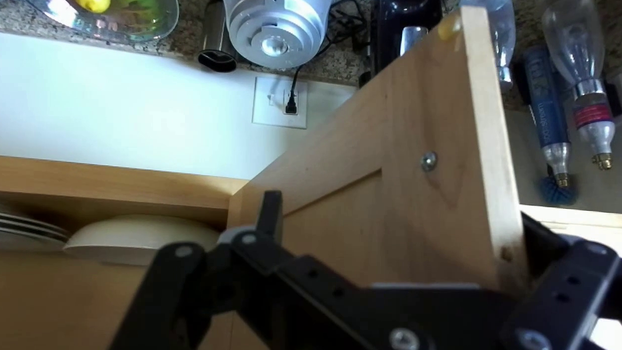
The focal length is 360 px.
Operator: does the door at pixel (352, 209) sit closer to the lens than point (201, 159) does
Robot: yes
Operator: Is the camera more than 110 millimetres away from point (406, 108)?
Robot: yes
Operator: How far away from the viewer does point (347, 90) sit? Tell me briefly.
Robot: Looks like 914 millimetres.
Operator: What's the range from the camera to point (511, 255)? Tell me briefly.
Robot: 119 millimetres from the camera.
Operator: Point (137, 40) is how far from the camera? Tell me briefly.
Robot: About 763 millimetres from the camera.
